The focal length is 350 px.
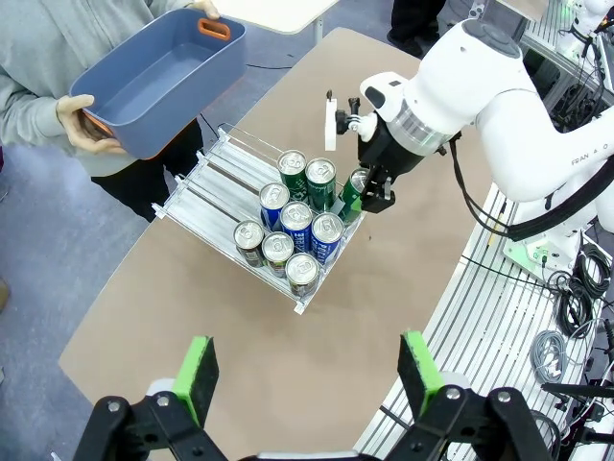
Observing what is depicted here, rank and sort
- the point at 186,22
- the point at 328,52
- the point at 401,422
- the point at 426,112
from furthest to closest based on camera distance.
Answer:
the point at 328,52 > the point at 401,422 > the point at 186,22 > the point at 426,112

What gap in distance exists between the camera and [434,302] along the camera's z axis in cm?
64.5

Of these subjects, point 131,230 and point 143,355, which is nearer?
point 143,355

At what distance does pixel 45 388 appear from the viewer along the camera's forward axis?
1.302m

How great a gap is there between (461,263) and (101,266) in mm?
1649

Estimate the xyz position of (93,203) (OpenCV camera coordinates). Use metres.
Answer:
(-1.223, -0.169, 1.703)

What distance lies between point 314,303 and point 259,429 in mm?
263

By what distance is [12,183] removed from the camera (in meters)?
1.760

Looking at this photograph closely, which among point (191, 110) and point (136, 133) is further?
point (191, 110)

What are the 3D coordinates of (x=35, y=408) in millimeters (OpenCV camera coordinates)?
(-1459, 940, 1251)

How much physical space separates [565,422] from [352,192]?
861 millimetres

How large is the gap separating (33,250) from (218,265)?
172.0 cm

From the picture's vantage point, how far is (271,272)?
648mm

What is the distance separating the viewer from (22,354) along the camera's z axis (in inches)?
53.28

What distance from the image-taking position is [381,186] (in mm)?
477

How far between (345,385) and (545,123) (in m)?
0.527

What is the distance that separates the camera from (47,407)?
4.150 ft

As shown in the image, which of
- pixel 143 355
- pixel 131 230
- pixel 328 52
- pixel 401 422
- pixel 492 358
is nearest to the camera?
pixel 143 355

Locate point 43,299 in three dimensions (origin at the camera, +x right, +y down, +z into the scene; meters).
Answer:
(-1.459, 0.365, 1.484)

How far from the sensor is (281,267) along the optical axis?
0.570 metres

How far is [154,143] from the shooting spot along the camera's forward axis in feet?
1.518

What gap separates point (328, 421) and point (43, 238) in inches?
76.28

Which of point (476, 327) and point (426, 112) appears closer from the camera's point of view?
point (426, 112)
